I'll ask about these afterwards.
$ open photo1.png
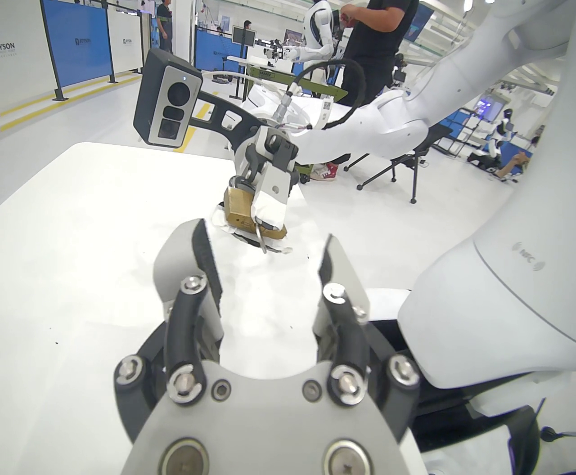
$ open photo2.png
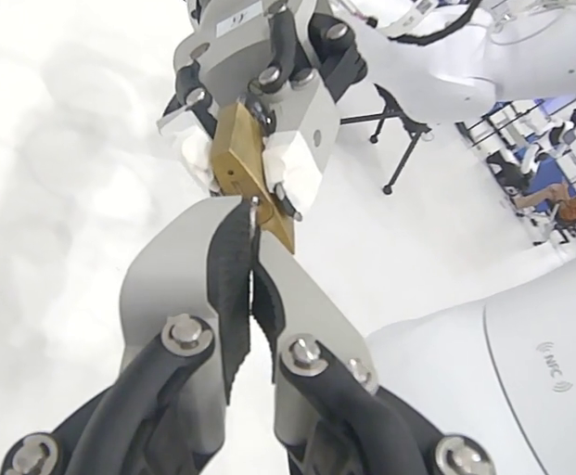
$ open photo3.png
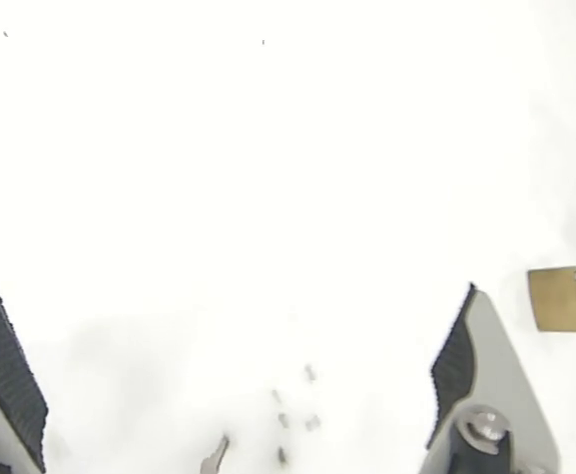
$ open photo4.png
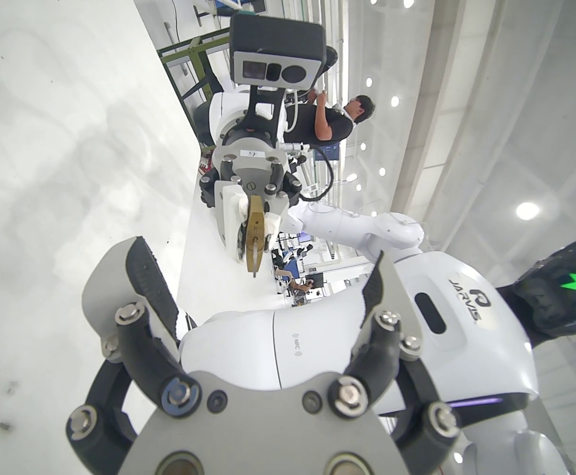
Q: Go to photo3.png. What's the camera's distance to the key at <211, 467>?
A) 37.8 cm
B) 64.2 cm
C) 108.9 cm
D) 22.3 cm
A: D
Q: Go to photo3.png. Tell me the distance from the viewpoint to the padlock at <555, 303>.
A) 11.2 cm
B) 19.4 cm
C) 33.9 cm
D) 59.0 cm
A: C
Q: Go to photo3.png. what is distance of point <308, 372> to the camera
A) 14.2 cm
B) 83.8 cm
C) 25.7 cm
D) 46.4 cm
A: C
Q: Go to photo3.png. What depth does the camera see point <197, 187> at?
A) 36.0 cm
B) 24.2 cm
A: B
